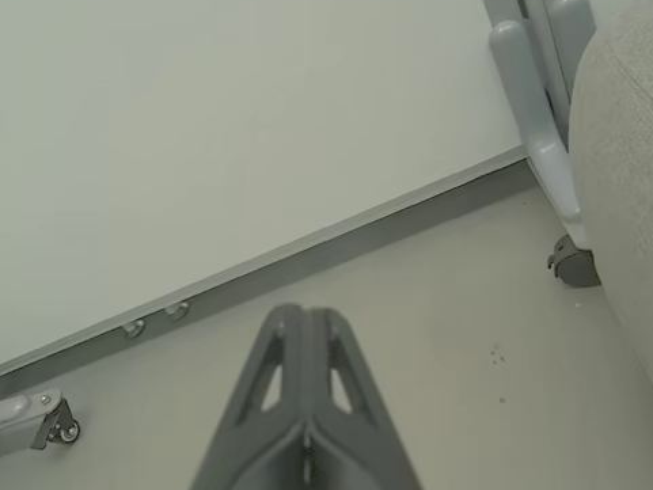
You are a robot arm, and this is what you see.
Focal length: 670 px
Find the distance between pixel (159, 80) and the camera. Close to 78.0 cm.
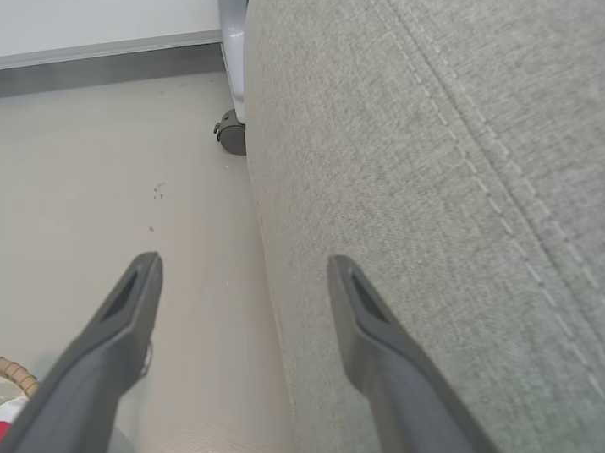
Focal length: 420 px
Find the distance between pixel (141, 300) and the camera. Close to 8.6 cm.
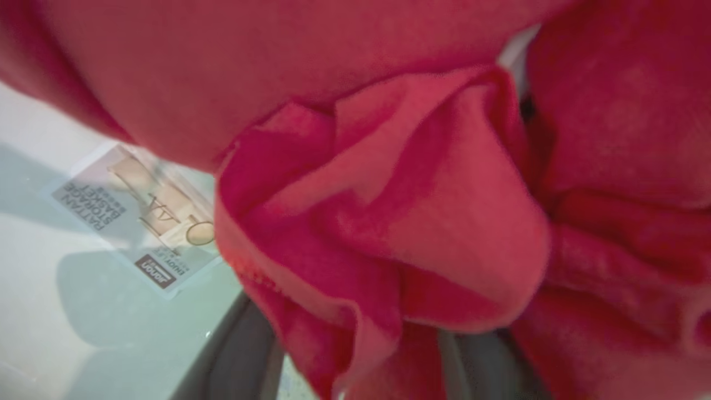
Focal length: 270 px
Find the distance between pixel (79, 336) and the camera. Close to 11.6 cm.
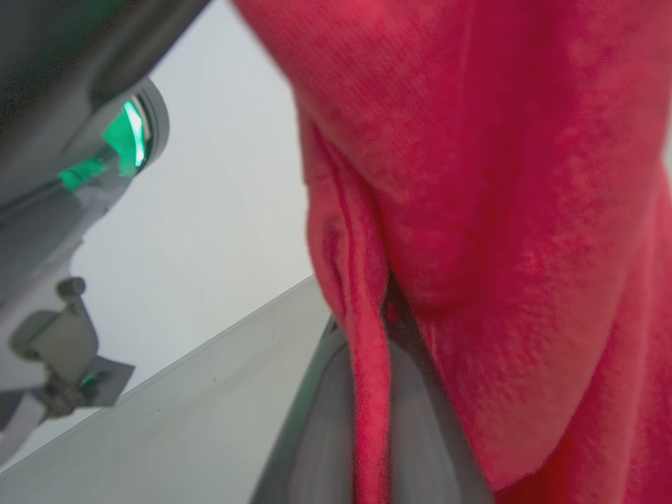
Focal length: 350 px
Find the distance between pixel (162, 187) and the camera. Close to 59.5 cm.
